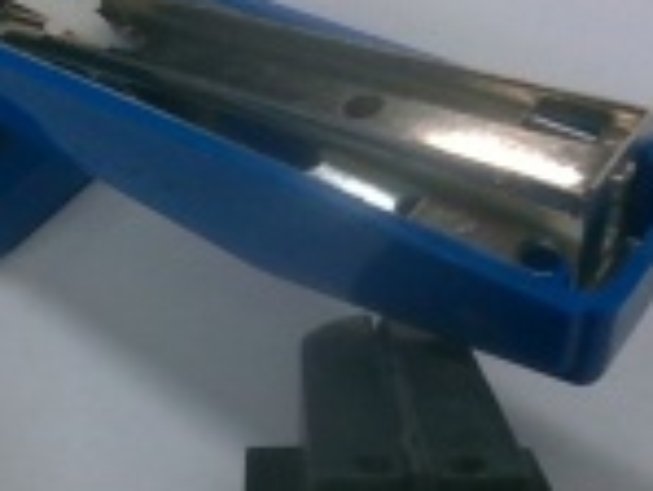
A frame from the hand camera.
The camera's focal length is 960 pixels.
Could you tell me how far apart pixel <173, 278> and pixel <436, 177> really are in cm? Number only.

6.4

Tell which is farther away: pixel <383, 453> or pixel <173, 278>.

pixel <173, 278>

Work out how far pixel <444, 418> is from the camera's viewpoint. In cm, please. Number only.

8.3

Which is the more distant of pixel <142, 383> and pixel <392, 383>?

pixel <142, 383>

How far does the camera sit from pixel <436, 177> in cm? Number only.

8.1

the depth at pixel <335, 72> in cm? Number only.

8.9

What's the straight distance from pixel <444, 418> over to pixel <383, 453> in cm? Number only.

0.8

